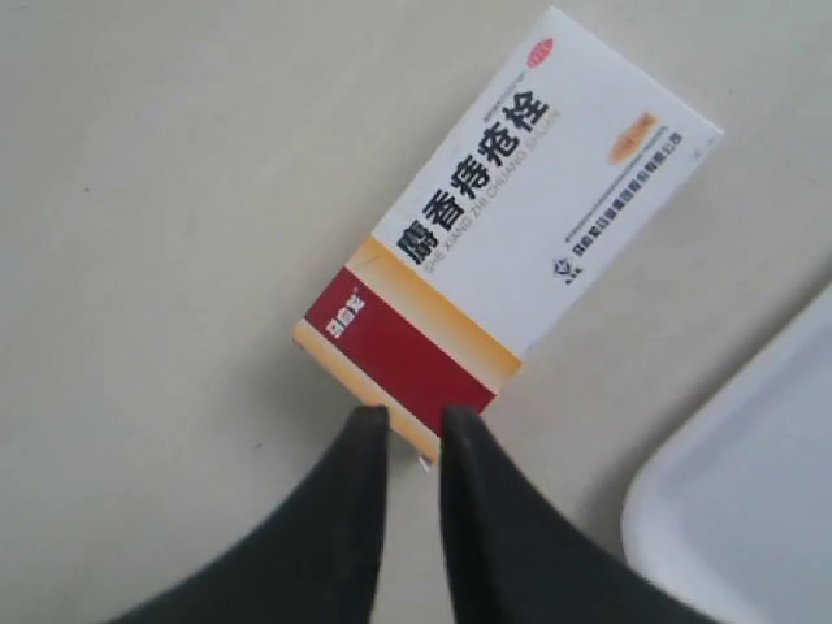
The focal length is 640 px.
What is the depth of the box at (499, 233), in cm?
18.6
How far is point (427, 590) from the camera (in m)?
0.23
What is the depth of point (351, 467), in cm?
9.1
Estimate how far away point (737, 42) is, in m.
0.20
